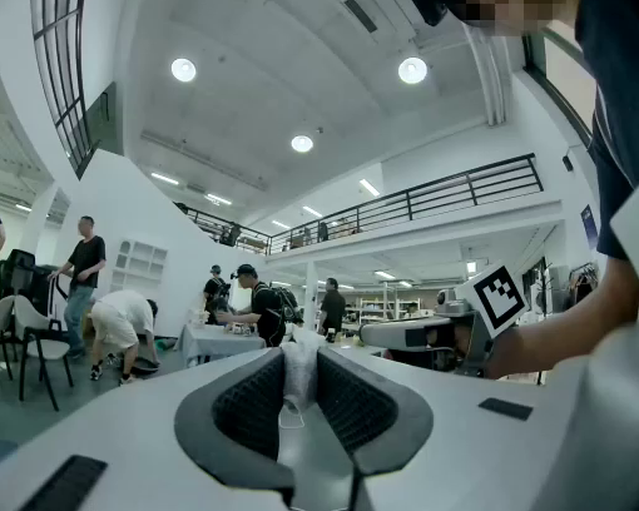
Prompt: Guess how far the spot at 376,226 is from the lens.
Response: 5.45 meters

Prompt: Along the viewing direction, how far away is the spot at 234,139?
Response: 6.23 meters

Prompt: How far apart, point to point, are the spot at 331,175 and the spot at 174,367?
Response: 8.12 meters

